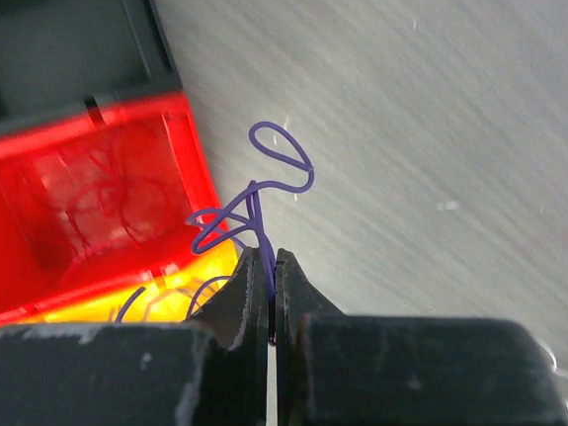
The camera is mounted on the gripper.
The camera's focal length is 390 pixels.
Along the camera's viewing axis, point column 512, row 60 is 14.6 inches out.
The vector from point column 557, row 122 to point column 543, row 31 has a length of 3.6 inches.
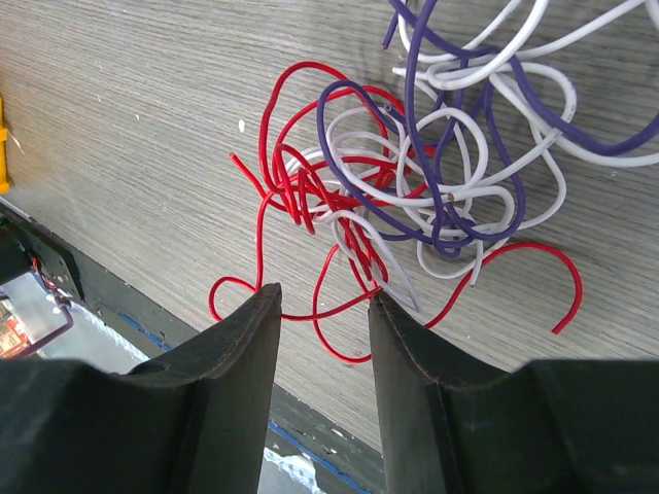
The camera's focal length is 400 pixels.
Along the camera's viewing axis, point column 242, row 374 is 3.4 inches out.
The vector from point column 242, row 374 to point column 76, row 260 has a length of 15.7 inches.
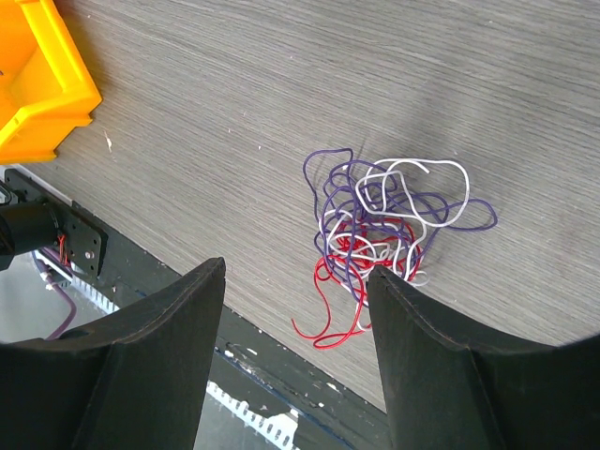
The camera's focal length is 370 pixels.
Along the camera's viewing axis, point column 309, row 319 is 13.6 inches out.
The vector from point column 362, row 241 to point column 58, row 112 has a length of 12.8 inches.
